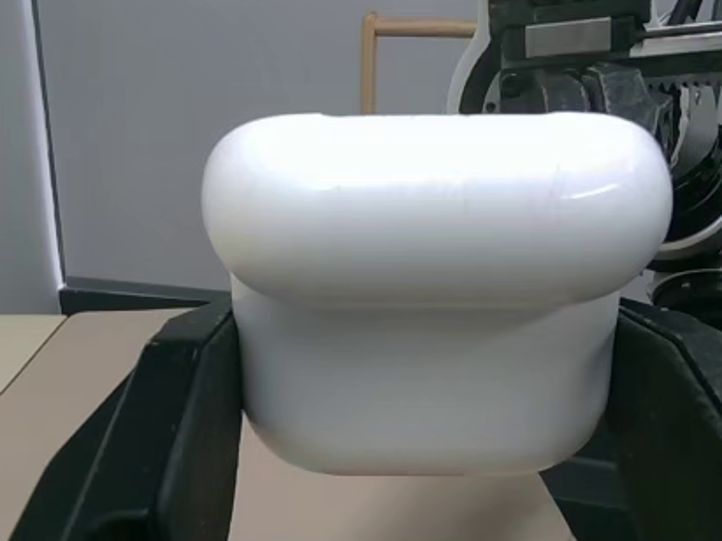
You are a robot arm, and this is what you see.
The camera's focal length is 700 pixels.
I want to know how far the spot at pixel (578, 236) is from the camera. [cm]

7.4 cm

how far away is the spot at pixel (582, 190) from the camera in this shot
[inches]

2.9 in

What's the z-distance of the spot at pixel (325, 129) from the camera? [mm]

79 mm

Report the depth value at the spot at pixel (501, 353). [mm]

88 mm

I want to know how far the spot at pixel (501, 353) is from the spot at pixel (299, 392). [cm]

2.7 cm

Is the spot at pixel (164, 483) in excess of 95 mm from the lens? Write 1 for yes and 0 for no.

0

